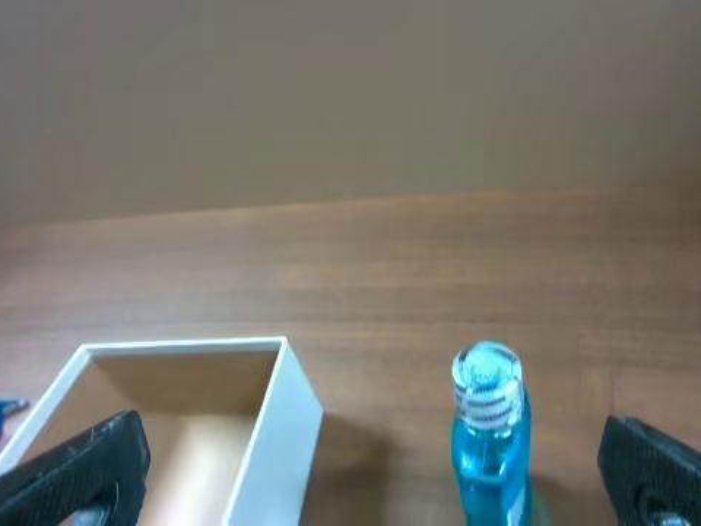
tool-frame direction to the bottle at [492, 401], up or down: down
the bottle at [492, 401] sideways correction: right by 4.6 centimeters
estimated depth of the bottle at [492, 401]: 20.5 centimeters
